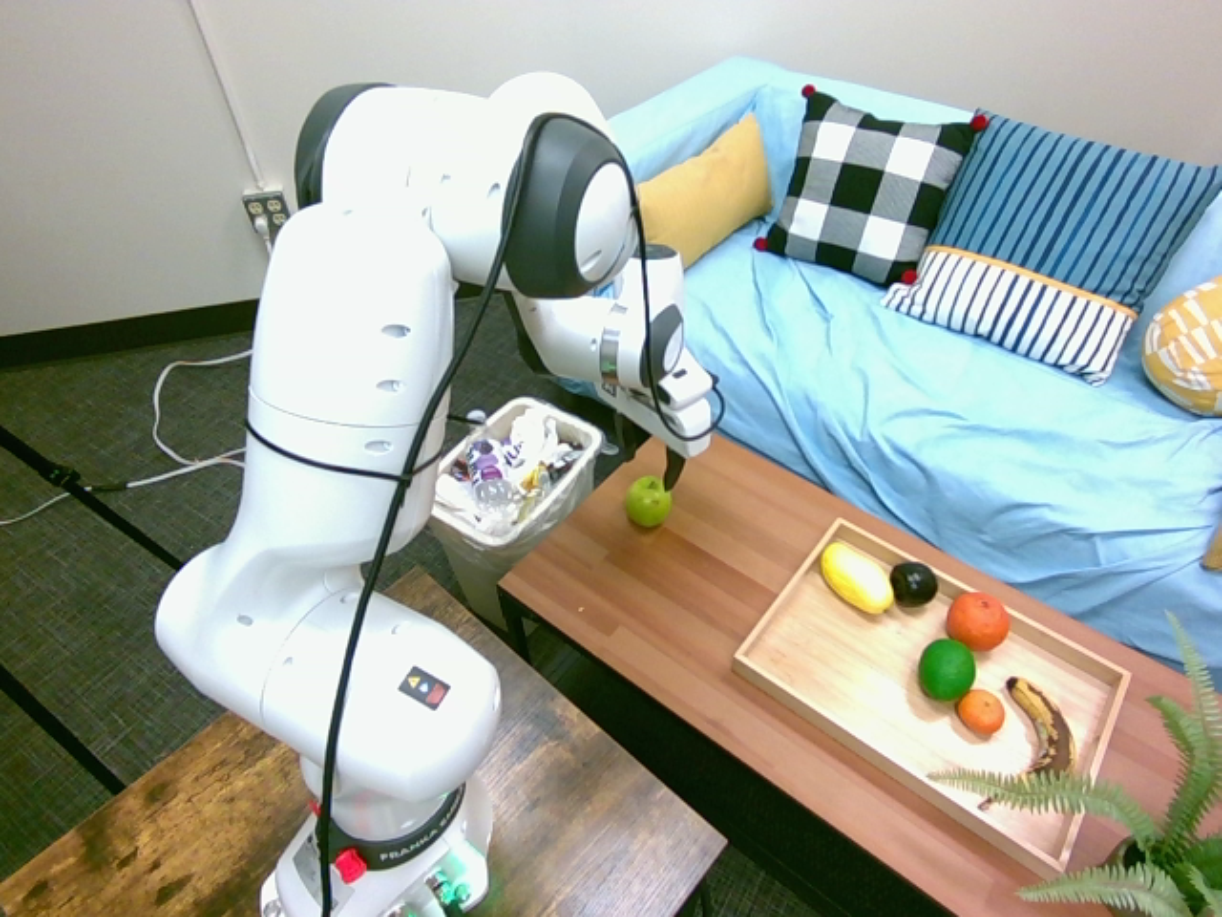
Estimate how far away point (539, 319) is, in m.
0.796
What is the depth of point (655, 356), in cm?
82.3
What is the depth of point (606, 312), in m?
0.835
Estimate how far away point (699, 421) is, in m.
0.949
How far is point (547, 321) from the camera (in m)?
0.815
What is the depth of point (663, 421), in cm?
98.2
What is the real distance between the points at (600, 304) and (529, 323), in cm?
9.1
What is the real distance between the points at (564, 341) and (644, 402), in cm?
19.9
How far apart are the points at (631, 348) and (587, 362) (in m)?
0.055
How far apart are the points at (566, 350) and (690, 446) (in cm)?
21.6
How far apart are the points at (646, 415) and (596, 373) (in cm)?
17.6
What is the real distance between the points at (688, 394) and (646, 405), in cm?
9.0
